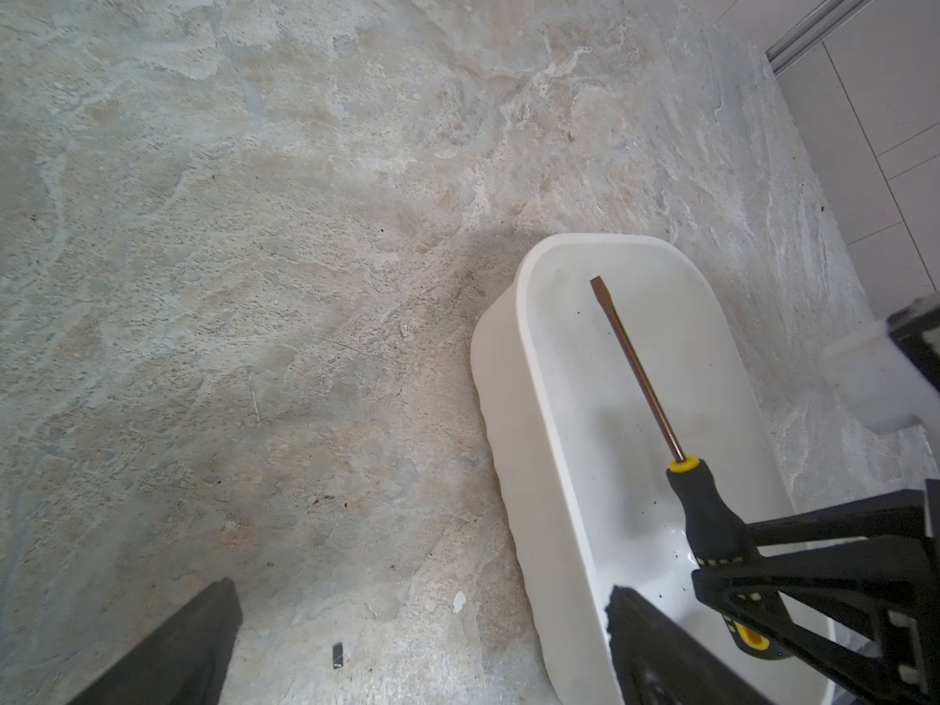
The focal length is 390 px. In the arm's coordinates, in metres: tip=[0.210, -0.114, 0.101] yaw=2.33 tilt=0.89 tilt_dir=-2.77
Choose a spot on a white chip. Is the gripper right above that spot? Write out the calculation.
White chip: at (459, 601)
Spot straight below the gripper: (339, 541)
Gap right in the image: about 0.064 m
Gap up in the image: about -0.029 m
Image right, in the arm's axes = (cos(yaw), sin(yaw)) = (cos(2.33), sin(2.33)) = (-0.688, 0.725)
Image up, in the arm's axes = (-sin(yaw), cos(yaw)) = (-0.725, -0.688)
Move = gap right * image right + gap up * image up = 0.064 * (-0.688, 0.725) + (-0.029) * (-0.725, -0.688) = (-0.023, 0.066) m
New position = tip + move = (0.210, -0.114) + (-0.023, 0.066) = (0.187, -0.048) m
Distance to move = sqrt((-0.023)^2 + 0.066^2) = 0.070 m
Lined up (within 0.02 m)? 0.070 >= 0.02, so no
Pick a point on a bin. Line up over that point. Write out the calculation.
Bin: at (500, 378)
Spot straight below the gripper: (339, 541)
Gap right in the image: about 0.068 m
Gap up in the image: about 0.072 m
Image right, in the arm's axes = (cos(yaw), sin(yaw)) = (cos(2.33), sin(2.33)) = (-0.688, 0.725)
Image up, in the arm's axes = (-sin(yaw), cos(yaw)) = (-0.725, -0.688)
Move = gap right * image right + gap up * image up = 0.068 * (-0.688, 0.725) + 0.072 * (-0.725, -0.688) = (-0.099, 0.000) m
New position = tip + move = (0.210, -0.114) + (-0.099, 0.000) = (0.111, -0.114) m
Distance to move = sqrt((-0.099)^2 + 0.000^2) = 0.099 m
Lined up before moving (within 0.02 m)? 0.099 >= 0.02, so no
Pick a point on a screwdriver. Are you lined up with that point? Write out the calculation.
Screwdriver: at (701, 507)
Spot straight below the gripper: (339, 541)
Gap right in the image: about 0.172 m
Gap up in the image: about 0.014 m
Image right, in the arm's axes = (cos(yaw), sin(yaw)) = (cos(2.33), sin(2.33)) = (-0.688, 0.725)
Image up, in the arm's axes = (-sin(yaw), cos(yaw)) = (-0.725, -0.688)
Move = gap right * image right + gap up * image up = 0.172 * (-0.688, 0.725) + 0.014 * (-0.725, -0.688) = (-0.128, 0.115) m
New position = tip + move = (0.210, -0.114) + (-0.128, 0.115) = (0.082, 0.001) m
Distance to move = sqrt((-0.128)^2 + 0.115^2) = 0.172 m
Lined up (within 0.02 m)? 0.172 >= 0.02, so no
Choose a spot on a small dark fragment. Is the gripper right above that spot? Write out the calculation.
Small dark fragment: at (336, 653)
Spot straight below the gripper: (339, 541)
Gap right in the image: about 0.002 m
Gap up in the image: about -0.043 m
Image right, in the arm's axes = (cos(yaw), sin(yaw)) = (cos(2.33), sin(2.33)) = (-0.688, 0.725)
Image up, in the arm's axes = (-sin(yaw), cos(yaw)) = (-0.725, -0.688)
Move = gap right * image right + gap up * image up = 0.002 * (-0.688, 0.725) + (-0.043) * (-0.725, -0.688) = (0.030, 0.031) m
New position = tip + move = (0.210, -0.114) + (0.030, 0.031) = (0.240, -0.083) m
Distance to move = sqrt(0.030^2 + 0.031^2) = 0.043 m
Lined up (within 0.02 m)? 0.043 >= 0.02, so no
